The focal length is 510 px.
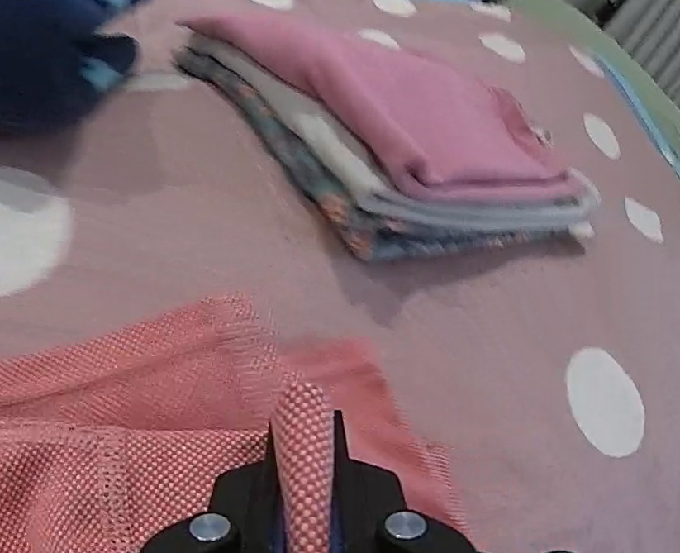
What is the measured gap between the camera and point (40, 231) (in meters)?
0.19

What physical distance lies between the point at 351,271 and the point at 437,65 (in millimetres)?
165

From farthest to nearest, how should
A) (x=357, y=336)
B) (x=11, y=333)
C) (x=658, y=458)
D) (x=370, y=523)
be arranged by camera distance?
(x=658, y=458) > (x=357, y=336) > (x=11, y=333) > (x=370, y=523)

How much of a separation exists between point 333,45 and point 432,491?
228 mm

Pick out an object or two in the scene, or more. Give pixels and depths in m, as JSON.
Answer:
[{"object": "salmon-pink knit garment", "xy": [26, 463], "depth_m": 0.117}, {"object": "polka-dot bedspread", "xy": [68, 192], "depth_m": 0.211}]

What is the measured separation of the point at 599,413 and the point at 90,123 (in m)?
0.33

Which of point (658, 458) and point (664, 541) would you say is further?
point (658, 458)

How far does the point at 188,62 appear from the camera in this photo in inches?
14.46

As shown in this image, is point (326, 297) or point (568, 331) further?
point (568, 331)

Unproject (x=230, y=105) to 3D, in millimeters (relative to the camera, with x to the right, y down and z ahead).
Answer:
(-70, -112, 314)

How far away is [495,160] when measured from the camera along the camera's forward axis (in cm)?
27.9

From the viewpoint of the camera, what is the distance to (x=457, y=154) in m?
0.26

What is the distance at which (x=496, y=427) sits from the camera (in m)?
0.24

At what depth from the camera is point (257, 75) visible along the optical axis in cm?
29.7

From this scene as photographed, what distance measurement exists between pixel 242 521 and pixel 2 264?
15.8cm

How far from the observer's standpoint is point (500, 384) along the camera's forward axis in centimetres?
25.3

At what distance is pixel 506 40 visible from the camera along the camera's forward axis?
0.67m

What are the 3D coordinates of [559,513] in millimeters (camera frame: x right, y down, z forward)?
(112, 117, 220)
